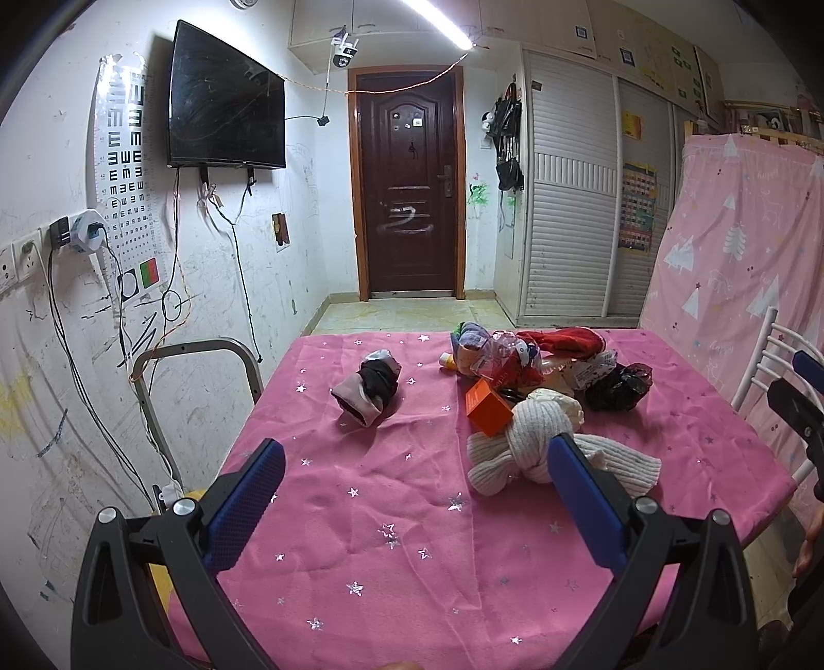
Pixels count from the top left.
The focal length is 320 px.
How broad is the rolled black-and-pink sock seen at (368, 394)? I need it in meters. ~0.043 m
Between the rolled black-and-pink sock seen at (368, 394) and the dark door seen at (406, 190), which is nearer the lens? the rolled black-and-pink sock
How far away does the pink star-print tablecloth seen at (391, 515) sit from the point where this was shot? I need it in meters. ~0.193 m
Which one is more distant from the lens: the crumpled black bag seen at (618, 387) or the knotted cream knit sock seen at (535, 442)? the crumpled black bag
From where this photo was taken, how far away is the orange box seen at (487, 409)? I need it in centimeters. ~20.8 cm
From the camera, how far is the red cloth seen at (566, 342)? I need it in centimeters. ~27.0 cm
